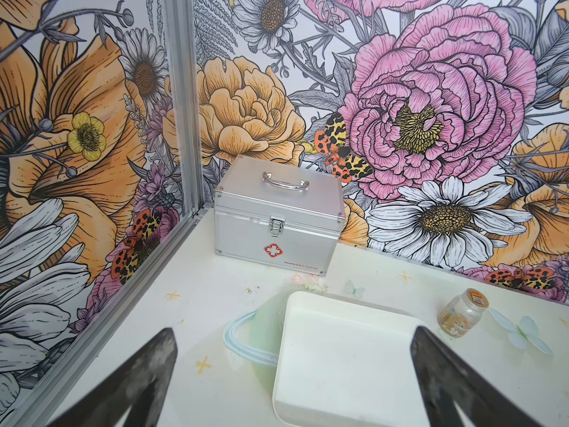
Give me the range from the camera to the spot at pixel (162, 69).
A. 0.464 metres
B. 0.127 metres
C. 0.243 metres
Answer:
A
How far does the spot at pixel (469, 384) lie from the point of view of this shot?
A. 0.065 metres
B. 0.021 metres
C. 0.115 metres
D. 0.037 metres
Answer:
A
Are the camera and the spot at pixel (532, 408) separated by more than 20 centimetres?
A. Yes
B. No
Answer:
A
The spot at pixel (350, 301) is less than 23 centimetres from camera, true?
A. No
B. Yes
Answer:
A
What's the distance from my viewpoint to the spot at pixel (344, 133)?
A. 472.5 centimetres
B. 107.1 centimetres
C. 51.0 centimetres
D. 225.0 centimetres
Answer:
C
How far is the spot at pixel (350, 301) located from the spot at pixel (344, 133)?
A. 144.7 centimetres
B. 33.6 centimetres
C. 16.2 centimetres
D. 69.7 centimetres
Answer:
B
